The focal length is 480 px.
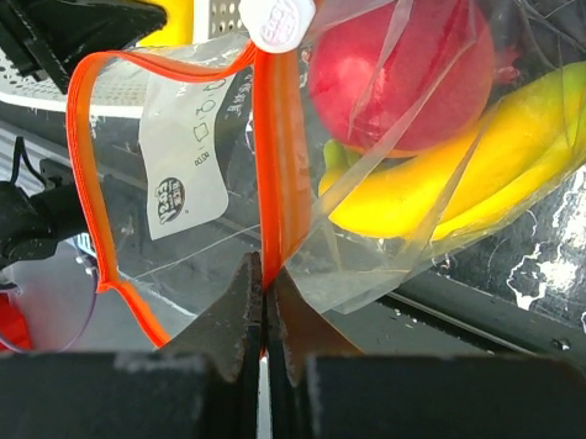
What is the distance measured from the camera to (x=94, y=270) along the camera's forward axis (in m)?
0.639

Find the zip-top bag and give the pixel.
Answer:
(193, 169)

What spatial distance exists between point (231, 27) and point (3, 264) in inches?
13.49

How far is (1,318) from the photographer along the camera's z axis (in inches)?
32.31

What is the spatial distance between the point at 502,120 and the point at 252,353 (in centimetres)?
16.2

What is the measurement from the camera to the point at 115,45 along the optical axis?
0.308 meters

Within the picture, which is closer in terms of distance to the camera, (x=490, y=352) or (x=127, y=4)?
(x=127, y=4)

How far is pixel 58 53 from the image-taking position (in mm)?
286

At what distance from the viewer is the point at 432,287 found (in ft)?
1.219

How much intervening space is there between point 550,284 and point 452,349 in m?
0.091

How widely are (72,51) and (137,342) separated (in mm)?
444

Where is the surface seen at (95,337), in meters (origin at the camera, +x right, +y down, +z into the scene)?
(-0.292, 0.174, 0.703)

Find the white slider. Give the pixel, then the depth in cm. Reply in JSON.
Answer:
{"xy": [276, 11], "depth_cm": 10.5}

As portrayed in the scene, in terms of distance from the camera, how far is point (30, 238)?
0.486 m

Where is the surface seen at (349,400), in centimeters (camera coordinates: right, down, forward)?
(0.4, 1.2, 3.3)

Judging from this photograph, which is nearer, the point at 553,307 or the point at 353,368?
the point at 353,368

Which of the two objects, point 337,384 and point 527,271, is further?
point 527,271

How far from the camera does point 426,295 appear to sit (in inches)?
14.85

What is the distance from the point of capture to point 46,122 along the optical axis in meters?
0.611

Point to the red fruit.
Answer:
(401, 65)
